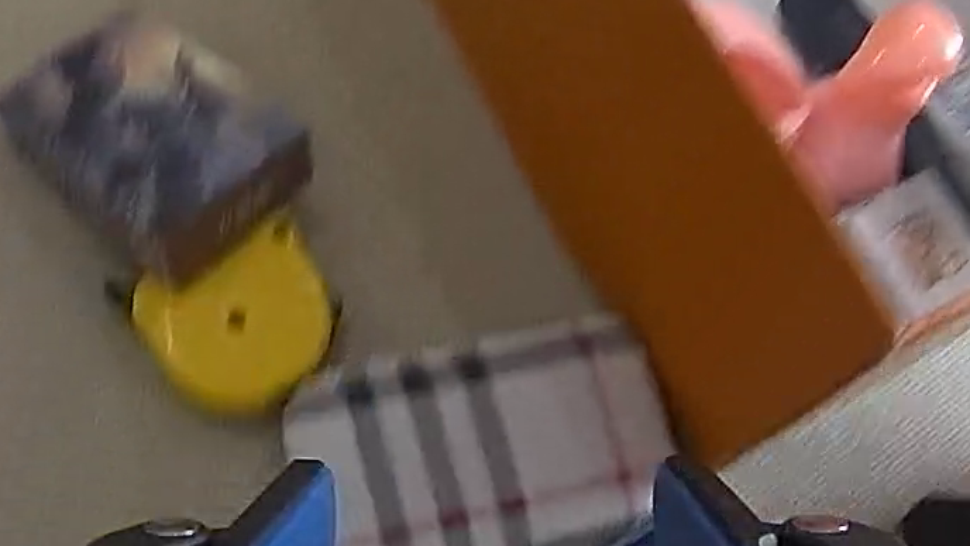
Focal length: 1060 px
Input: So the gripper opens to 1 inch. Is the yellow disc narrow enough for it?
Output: no
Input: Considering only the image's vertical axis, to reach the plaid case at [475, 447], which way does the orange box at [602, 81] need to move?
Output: down
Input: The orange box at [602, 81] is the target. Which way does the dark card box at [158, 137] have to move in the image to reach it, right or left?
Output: right
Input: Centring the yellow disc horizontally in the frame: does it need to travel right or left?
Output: right
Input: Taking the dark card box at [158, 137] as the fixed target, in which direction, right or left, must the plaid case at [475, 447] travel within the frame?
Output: left
